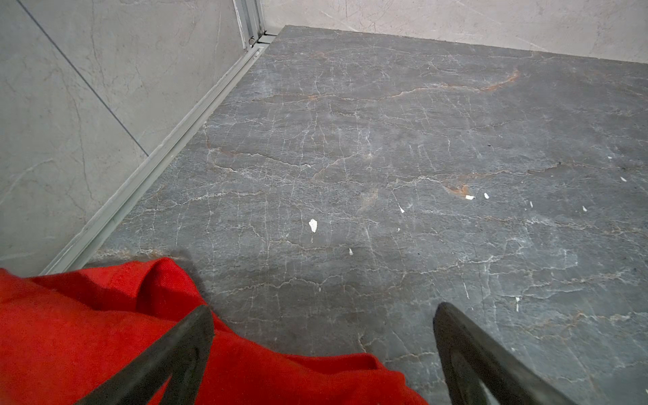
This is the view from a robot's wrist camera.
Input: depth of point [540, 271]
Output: 15 cm
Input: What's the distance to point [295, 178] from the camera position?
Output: 20 cm
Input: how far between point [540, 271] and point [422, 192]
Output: 9 cm
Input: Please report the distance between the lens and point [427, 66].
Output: 30 cm
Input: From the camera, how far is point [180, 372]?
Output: 8 cm
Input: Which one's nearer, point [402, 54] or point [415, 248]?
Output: point [415, 248]
